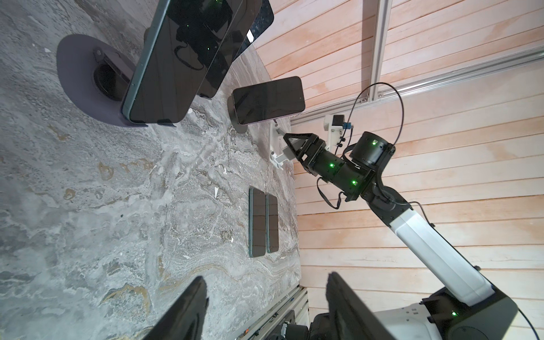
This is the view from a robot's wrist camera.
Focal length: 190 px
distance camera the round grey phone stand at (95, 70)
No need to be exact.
19 cm.

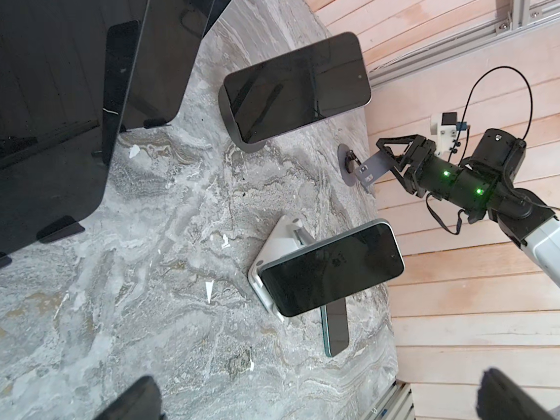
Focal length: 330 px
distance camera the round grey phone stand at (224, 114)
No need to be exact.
37 cm.

